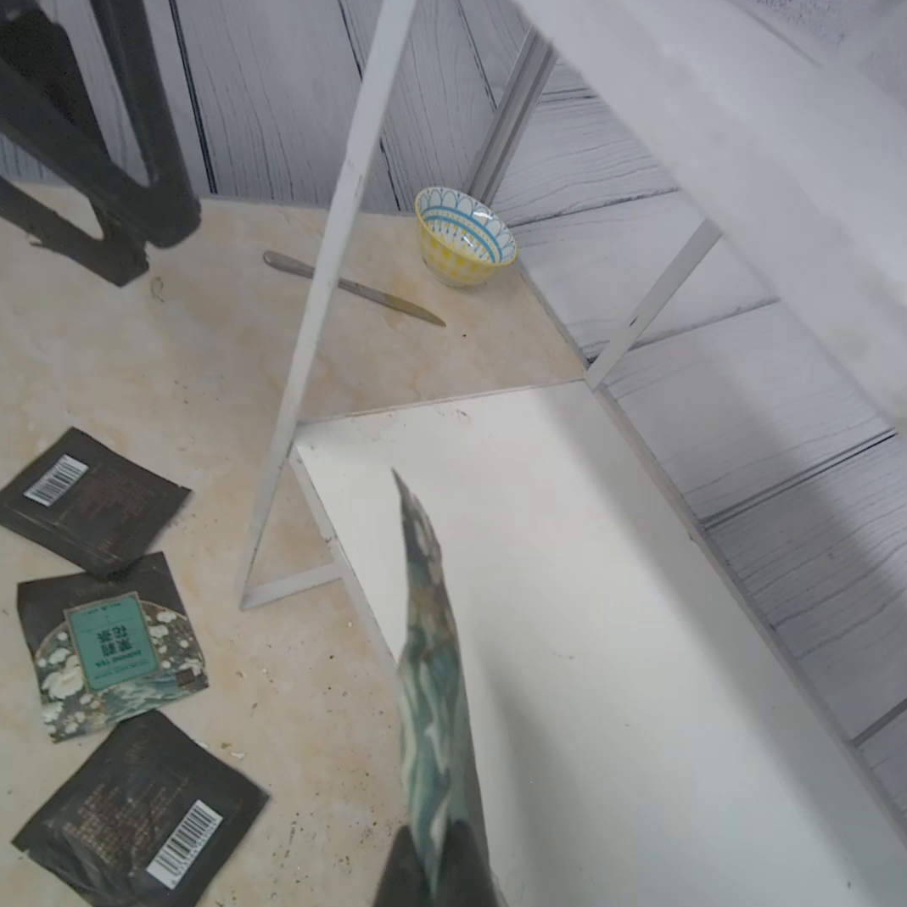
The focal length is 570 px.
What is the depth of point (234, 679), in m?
0.339
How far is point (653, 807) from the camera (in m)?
0.213
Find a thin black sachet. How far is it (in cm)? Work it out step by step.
Location: (144, 823)
Edges: (78, 771), (213, 876)
Apparent span = √((213 - 78)² + (876 - 771)²) = 171 px
Physical span ≈ 8.4 cm
Distance from the camera = focal length × physical span / apparent span = 570 × 8.4 / 171 = 28.0 cm
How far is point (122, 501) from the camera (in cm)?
36.4
